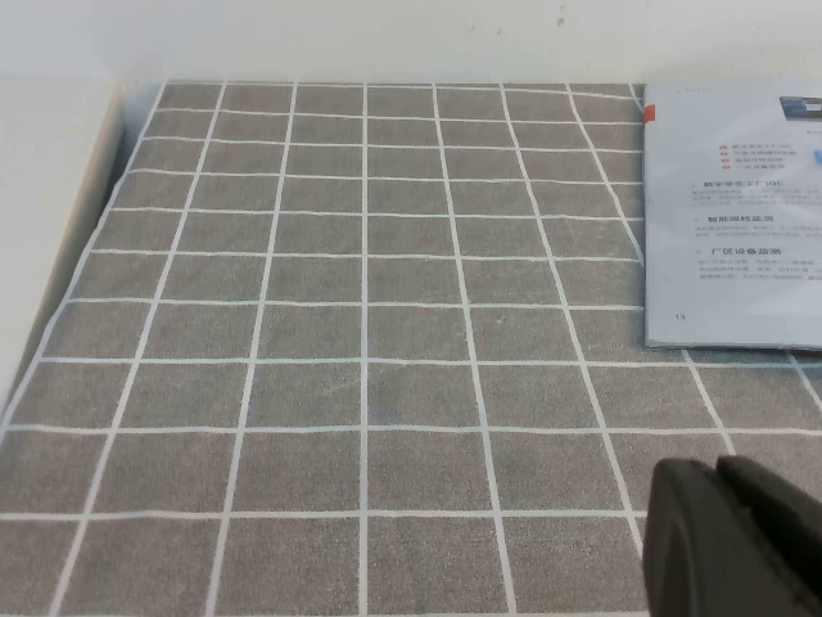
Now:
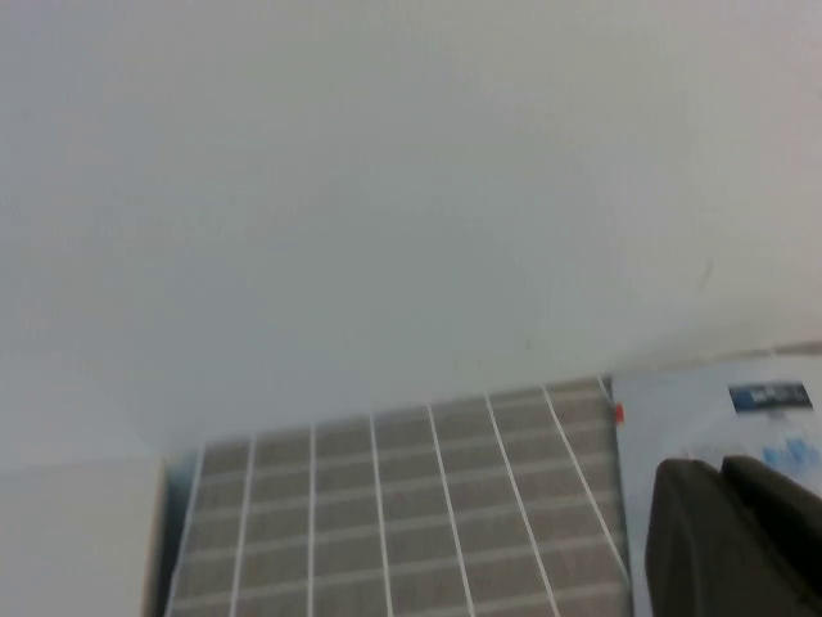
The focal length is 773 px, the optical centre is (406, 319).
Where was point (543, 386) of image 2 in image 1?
[567, 84]
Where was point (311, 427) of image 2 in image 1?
[293, 89]
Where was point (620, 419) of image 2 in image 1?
[651, 118]
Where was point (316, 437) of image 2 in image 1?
[297, 100]
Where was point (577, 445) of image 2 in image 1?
[597, 137]
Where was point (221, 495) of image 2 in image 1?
[180, 132]
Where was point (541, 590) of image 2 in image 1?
[540, 249]
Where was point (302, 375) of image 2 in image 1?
[289, 10]
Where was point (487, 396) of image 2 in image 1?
[501, 86]
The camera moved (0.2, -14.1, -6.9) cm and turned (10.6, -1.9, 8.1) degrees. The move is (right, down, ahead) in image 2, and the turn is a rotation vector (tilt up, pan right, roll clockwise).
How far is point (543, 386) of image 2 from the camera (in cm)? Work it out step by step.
In image 1: (567, 84)
Lens distortion: small
Corrected for the turn = (567, 84) rotated by (-10.6, 1.9, -8.1) degrees = (563, 211)
Parallax in y = 211 - 386 = -175 px
Pixels from centre = 211 - 319 = -108 px
Depth = (focal length * move down - pixels from centre * move ahead) / parallax = (773 * (-14.1) - (-108) * (-6.9)) / (-175) = (-10899.3 - 745.2) / (-175) = -11644.5 / (-175) = 66.5 cm
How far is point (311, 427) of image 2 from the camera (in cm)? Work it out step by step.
In image 1: (293, 89)
Lens distortion: small
Corrected for the turn = (293, 89) rotated by (-10.6, 1.9, -8.1) degrees = (302, 254)
Parallax in y = 254 - 427 = -173 px
Pixels from centre = 254 - 319 = -65 px
Depth = (focal length * move down - pixels from centre * move ahead) / parallax = (773 * (-14.1) - (-65) * (-6.9)) / (-173) = (-10899.3 - 448.5) / (-173) = -11347.8 / (-173) = 65.6 cm
